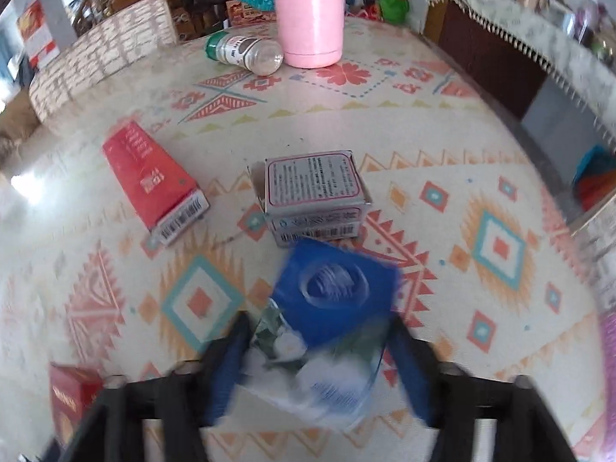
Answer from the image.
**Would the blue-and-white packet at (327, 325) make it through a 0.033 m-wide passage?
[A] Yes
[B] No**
B

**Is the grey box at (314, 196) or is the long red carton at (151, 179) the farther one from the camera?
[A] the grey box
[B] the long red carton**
B

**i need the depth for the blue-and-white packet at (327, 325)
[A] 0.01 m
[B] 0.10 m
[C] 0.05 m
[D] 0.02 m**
B

